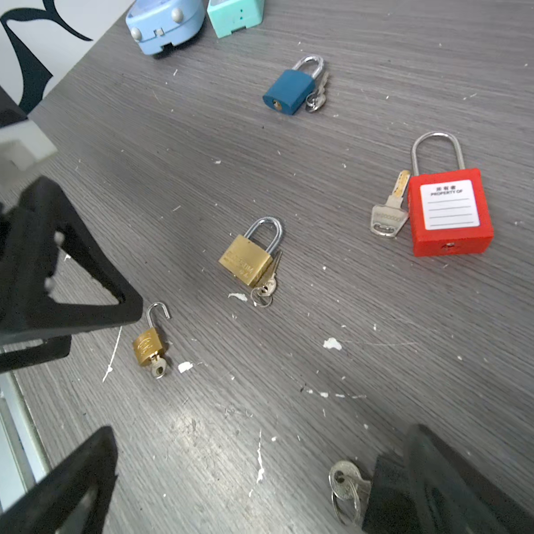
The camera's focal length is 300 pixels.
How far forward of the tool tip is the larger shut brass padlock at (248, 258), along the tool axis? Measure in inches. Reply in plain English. Looking down the gripper's axis, the fingertips are behind the larger shut brass padlock at (248, 258) by 5.5 inches.
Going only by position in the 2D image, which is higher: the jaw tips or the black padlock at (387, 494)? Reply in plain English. The jaw tips are higher in the 2D image.
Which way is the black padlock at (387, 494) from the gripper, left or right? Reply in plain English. In the photo, the black padlock at (387, 494) is found to the right of the gripper.
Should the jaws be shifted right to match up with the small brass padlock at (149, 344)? No
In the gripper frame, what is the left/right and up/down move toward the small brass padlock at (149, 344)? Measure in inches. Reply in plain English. The in-plane displacement from the gripper axis to the small brass padlock at (149, 344) amounts to 3.2 inches to the left and 2.3 inches down.
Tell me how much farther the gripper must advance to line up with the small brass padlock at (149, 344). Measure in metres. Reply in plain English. Ignoring sideways offset, the small brass padlock at (149, 344) is ahead of the fingertips along the tool axis by 0.114 metres.
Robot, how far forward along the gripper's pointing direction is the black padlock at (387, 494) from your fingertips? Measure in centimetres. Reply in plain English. Projected onto the approach axis, the distance from the fingertips to the black padlock at (387, 494) comes to 1.9 centimetres.
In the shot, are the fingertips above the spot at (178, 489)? Yes.
